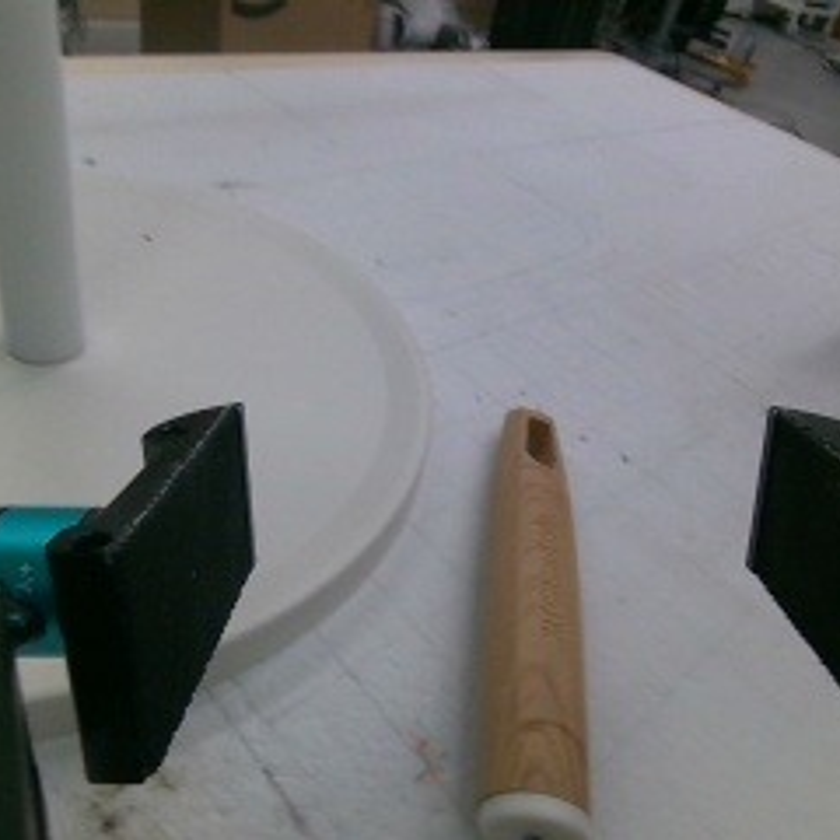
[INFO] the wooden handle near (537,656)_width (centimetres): 2
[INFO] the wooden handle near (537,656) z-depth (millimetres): 153
